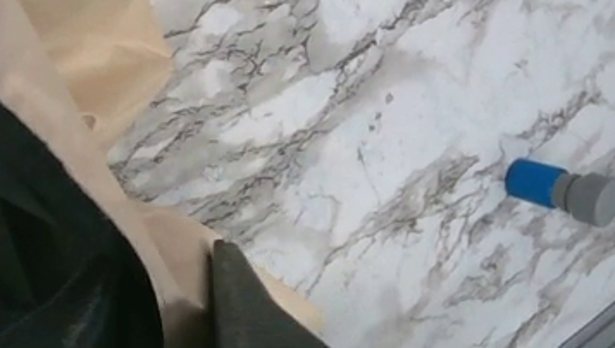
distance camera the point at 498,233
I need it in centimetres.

54

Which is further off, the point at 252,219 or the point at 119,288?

point at 252,219

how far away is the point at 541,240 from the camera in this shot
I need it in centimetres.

58

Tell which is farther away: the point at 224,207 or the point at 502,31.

point at 502,31

